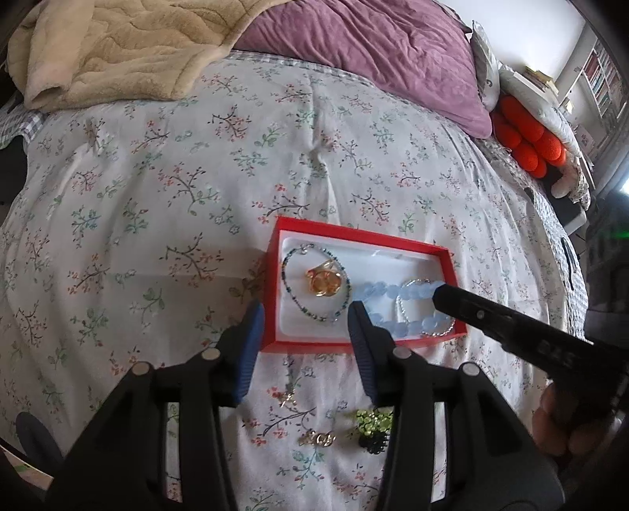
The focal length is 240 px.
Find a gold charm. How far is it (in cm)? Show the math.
Position in the image: (326, 281)
Edge pixels: (309, 287), (339, 273)
Apparent size = sqrt((339 - 309)**2 + (287 - 273)**2) = 33 px
Physical size ~ 2.6 cm
Depth = focal length * physical size / apparent size = 240 * 2.6 / 33 = 18.9 cm
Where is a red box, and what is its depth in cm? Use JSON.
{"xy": [274, 344], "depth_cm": 14.3}
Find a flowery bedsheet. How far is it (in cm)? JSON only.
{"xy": [136, 231], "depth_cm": 19.3}
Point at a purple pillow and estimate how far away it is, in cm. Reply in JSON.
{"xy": [385, 54], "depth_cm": 42.8}
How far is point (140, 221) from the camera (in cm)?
19.8
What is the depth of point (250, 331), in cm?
9.5
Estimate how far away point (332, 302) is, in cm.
17.8
